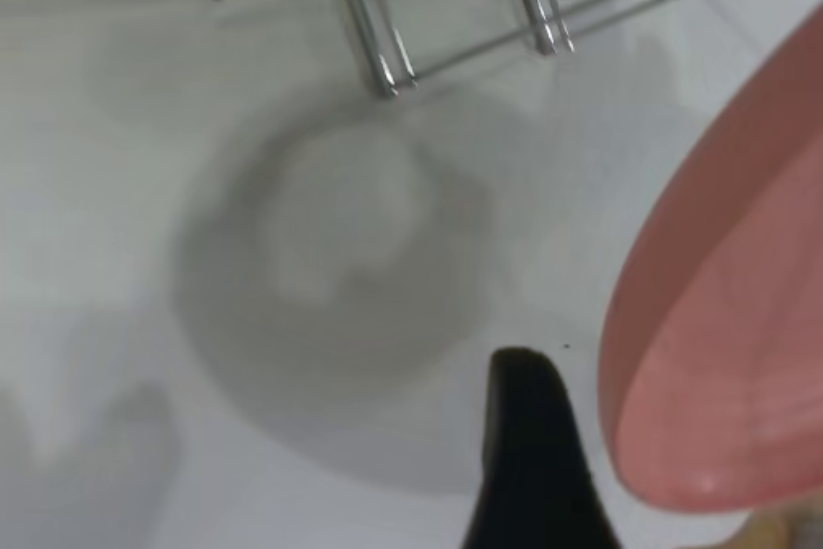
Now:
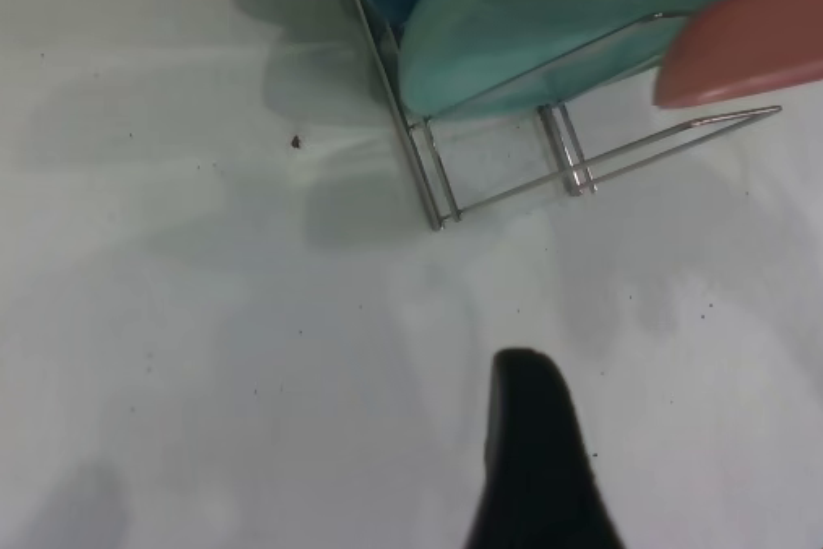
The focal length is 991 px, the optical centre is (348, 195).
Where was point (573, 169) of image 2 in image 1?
[546, 23]
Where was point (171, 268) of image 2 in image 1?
[53, 151]
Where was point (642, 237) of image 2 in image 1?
[624, 101]
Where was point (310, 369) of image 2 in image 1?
[234, 266]
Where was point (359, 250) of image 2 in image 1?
[292, 124]
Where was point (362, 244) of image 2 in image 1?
[296, 116]
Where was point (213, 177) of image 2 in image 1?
[105, 37]
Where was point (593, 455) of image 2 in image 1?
[564, 347]
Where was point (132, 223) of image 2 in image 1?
out of view
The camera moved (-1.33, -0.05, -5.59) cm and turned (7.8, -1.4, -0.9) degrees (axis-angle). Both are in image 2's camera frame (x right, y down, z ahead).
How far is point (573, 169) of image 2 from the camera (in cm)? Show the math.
In image 1: (546, 23)
Lens distortion: small
Corrected for the turn = (546, 23) rotated by (-7.8, 1.4, 0.9) degrees = (570, 162)
Parallax in y = 162 - 169 = -7 px, too small to triangulate
Estimated depth ≈ 42.2 cm
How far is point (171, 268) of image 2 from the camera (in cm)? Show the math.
In image 1: (53, 151)
Lens distortion: small
Corrected for the turn = (53, 151) rotated by (-7.8, 1.4, 0.9) degrees = (78, 282)
Parallax in x = 78 - 171 = -93 px
Pixels from centre = 78 - 348 = -270 px
Depth = (focal length · move right - pixels from centre · move ahead) / parallax = (991 · (-1.33) - (-270) · (-5.59)) / (-93) = (-1318.03 - 1509.3) / (-93) = -2827.33 / (-93) = 30.4 cm
